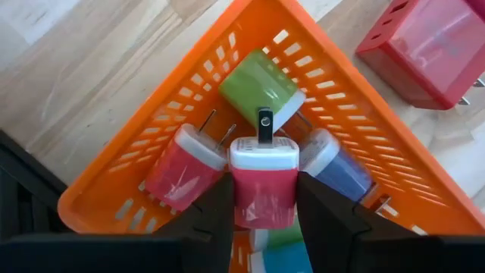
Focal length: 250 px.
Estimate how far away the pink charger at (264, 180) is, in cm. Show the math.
True size ~ 4.4 cm
Edges: (264, 109), (264, 227)
Size in the image = 227 - 109 = 118 px
Depth = focal length * true size / size in the image = 250 * 4.4 / 118 = 9.3 cm
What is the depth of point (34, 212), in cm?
11.1
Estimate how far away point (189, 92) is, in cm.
9.5
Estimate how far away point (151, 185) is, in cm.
10.1
